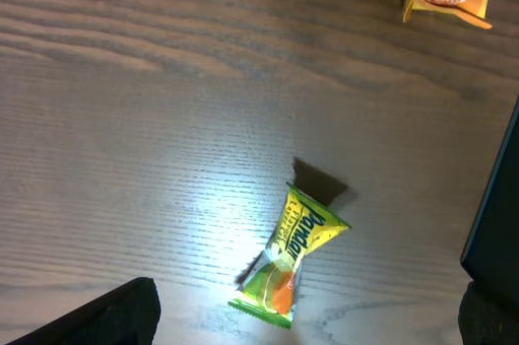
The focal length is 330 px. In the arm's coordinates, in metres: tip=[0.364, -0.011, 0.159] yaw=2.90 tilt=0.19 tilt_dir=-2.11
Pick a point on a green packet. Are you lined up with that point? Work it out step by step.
Green packet: pixel (310, 224)
Where the gripper would land: (293, 165)
Gap right in the image ≈ 0.011 m
Gap up in the image ≈ -0.035 m
Image right, in the arm's axes = (cos(yaw), sin(yaw)) = (cos(2.90), sin(2.90)) = (-0.971, 0.239)
Image up, in the arm's axes = (-sin(yaw), cos(yaw)) = (-0.239, -0.971)
Move = gap right · image right + gap up · image up = 0.011 · (-0.971, 0.239) + (-0.035) · (-0.239, -0.971) = (-0.002, 0.037) m
Goal = tip + move = (0.364, -0.011) + (-0.002, 0.037) = (0.362, 0.026) m
Length of the move = √((-0.002)² + 0.037²) = 0.037 m
Lined up (within 0.02 m)? 0.037 ≥ 0.02, so no
